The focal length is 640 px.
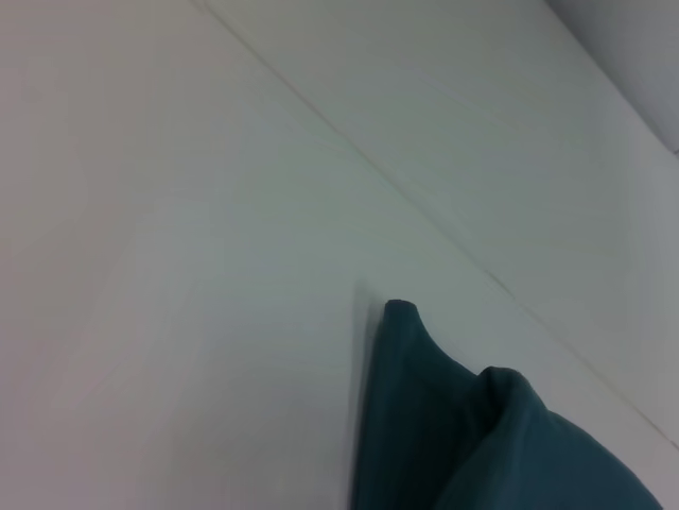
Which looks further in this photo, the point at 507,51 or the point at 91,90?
the point at 507,51

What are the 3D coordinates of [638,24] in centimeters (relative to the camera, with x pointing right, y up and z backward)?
(37.4, 28.7, -79.9)

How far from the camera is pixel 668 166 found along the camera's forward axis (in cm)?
83.1

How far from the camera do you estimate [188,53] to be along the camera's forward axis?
262mm

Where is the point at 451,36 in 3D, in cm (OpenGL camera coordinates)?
(9.1, 17.0, -49.7)

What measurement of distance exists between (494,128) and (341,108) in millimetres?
181

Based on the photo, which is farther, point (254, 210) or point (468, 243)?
point (468, 243)

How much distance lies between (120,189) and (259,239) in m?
0.054

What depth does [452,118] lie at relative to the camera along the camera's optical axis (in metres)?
0.421

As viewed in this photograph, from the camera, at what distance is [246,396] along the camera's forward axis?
7.86 inches

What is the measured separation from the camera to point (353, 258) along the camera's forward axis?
0.273 m

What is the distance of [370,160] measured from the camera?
32.2 cm

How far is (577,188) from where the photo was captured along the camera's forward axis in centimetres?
53.2

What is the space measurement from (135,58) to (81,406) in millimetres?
134

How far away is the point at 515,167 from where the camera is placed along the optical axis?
45.6cm

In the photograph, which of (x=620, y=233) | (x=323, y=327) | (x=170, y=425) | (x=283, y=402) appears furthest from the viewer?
(x=620, y=233)

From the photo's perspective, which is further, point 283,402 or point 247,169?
point 247,169

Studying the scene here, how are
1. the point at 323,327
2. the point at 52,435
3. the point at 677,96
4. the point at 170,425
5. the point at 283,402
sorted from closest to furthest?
the point at 52,435, the point at 170,425, the point at 283,402, the point at 323,327, the point at 677,96

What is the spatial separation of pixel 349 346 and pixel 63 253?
0.357 feet

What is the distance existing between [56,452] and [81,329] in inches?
1.29

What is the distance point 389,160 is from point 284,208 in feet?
0.322

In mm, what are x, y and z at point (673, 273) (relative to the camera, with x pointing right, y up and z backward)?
(314, -13, -601)

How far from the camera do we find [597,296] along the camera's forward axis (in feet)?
1.457
